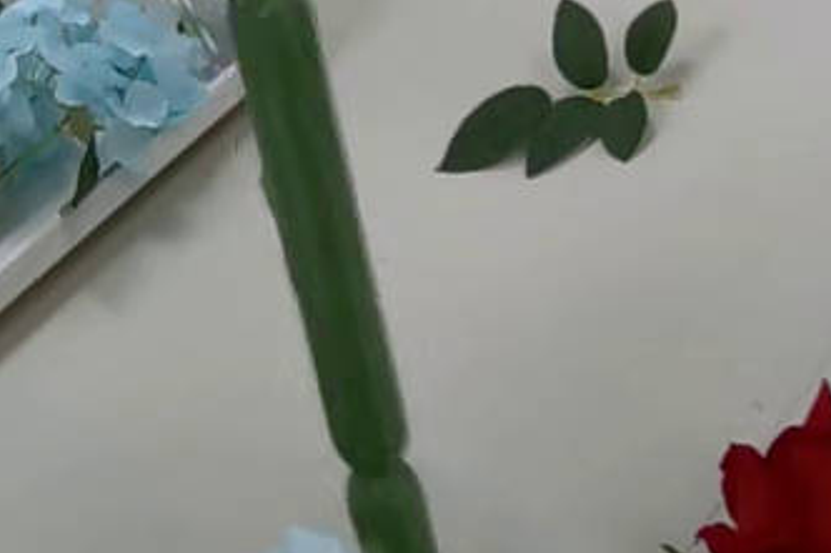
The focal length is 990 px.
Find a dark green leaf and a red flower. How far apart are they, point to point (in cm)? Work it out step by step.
Dark green leaf: at (504, 123), depth ≈ 54.9 cm
Red flower: at (829, 509), depth ≈ 26.4 cm
Offset in the image plane ≈ 14.3 cm
Depth offset = 54.9 - 26.4 = 28.5 cm
Straight-line distance = sqrt(offset in the image plane^2 + depth offset^2) = sqrt(14.3^2 + 28.5^2) = 31.9 cm
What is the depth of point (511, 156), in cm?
54.0
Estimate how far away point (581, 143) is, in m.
0.52
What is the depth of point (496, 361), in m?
0.44
